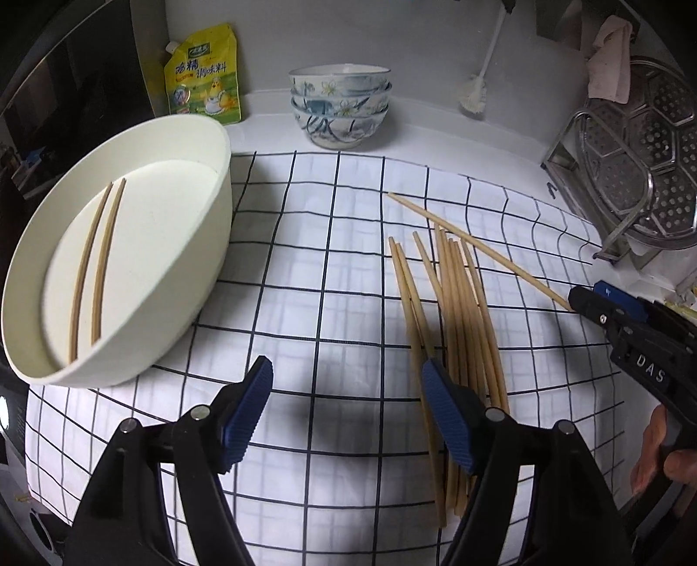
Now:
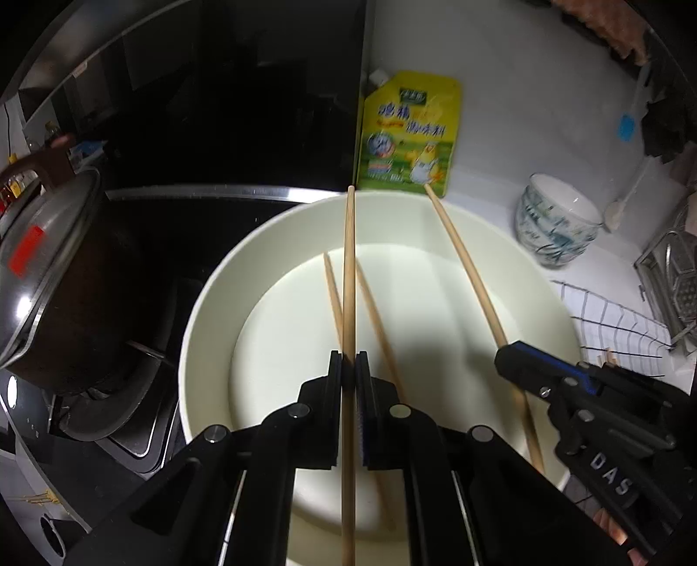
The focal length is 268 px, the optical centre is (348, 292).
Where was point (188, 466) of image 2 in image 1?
on the gripper
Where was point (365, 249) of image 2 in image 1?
[138, 171]
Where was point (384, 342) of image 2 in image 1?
[111, 225]
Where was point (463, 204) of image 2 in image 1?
[262, 120]
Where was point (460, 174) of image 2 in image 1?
[258, 96]
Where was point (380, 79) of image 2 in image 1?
[172, 48]
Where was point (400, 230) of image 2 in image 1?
[152, 149]
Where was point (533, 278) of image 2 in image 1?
[220, 139]
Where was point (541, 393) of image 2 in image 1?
on the gripper
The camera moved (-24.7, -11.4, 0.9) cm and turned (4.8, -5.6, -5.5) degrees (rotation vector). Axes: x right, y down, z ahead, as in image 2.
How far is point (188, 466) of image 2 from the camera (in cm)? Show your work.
Same point in image 1: it moves with the camera, so can't triangulate
Estimated depth ~ 5.1 cm
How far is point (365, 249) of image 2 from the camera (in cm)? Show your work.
Same point in image 1: (138, 171)
Lens distortion: too large to triangulate
Estimated depth ~ 25.9 cm
